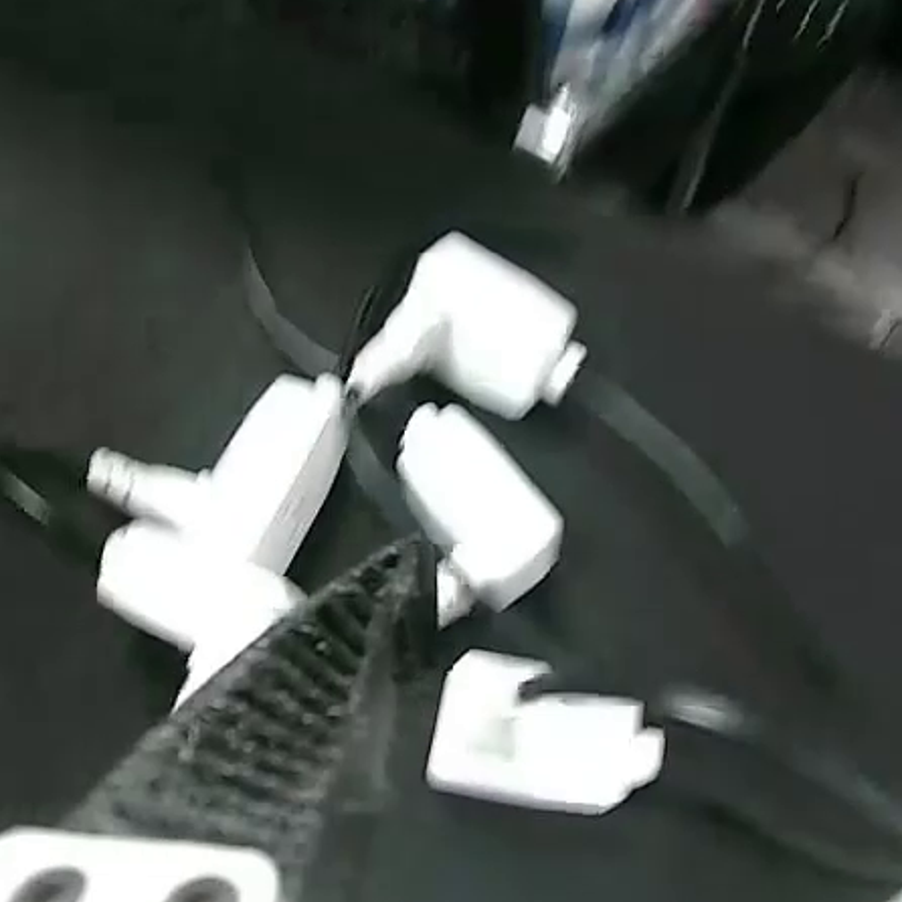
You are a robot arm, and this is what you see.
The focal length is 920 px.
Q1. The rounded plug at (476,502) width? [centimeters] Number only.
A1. 3.2

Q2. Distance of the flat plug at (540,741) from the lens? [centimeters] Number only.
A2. 23.6

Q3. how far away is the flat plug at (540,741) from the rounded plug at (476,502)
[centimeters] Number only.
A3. 6.3

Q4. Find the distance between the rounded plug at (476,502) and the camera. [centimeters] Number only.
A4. 24.3

